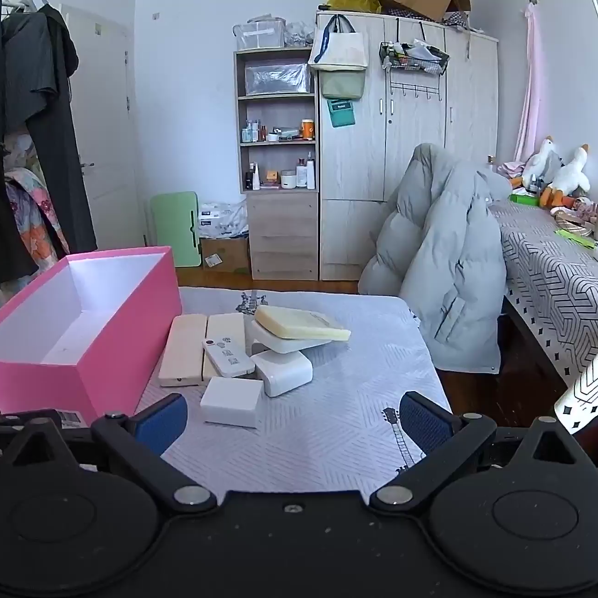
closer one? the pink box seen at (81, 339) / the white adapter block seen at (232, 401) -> the white adapter block
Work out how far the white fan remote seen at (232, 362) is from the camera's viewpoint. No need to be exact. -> 371 mm
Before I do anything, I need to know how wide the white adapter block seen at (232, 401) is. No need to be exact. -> 59 mm
